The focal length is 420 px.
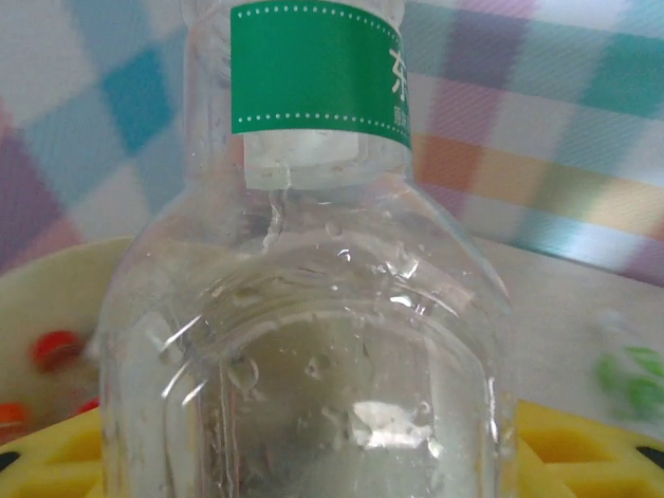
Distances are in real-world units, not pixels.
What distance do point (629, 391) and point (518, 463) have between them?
55.7 centimetres

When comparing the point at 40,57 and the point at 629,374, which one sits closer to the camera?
the point at 40,57

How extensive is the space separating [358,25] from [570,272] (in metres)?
0.710

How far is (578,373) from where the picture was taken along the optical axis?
0.552 m

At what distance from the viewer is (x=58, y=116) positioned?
1.096 feet

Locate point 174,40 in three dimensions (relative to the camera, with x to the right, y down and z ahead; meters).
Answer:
(-0.169, -0.225, 0.441)

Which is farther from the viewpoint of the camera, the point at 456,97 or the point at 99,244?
the point at 456,97

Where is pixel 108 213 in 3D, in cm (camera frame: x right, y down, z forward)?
(-22.8, -3.7, 41.8)

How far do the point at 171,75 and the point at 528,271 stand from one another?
0.581 meters

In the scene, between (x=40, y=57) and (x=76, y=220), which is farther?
(x=76, y=220)

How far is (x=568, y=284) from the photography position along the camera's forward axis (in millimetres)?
651

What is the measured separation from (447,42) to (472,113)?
0.334 feet

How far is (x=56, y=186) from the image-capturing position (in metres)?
0.350

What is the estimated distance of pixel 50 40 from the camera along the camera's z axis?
1.016 feet

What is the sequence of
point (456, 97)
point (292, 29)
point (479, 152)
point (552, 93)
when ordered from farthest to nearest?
point (479, 152)
point (456, 97)
point (552, 93)
point (292, 29)

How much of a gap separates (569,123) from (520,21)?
14.7cm

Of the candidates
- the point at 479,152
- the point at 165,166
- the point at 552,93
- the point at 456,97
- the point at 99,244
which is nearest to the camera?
the point at 99,244

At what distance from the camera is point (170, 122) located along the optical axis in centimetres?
47.2

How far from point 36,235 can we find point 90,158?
8.4cm

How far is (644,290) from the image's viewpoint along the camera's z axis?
0.649 metres

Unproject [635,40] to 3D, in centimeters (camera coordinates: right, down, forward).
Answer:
(33.4, -22.9, 45.9)

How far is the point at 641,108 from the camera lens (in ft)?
1.649

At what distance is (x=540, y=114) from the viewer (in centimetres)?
54.8
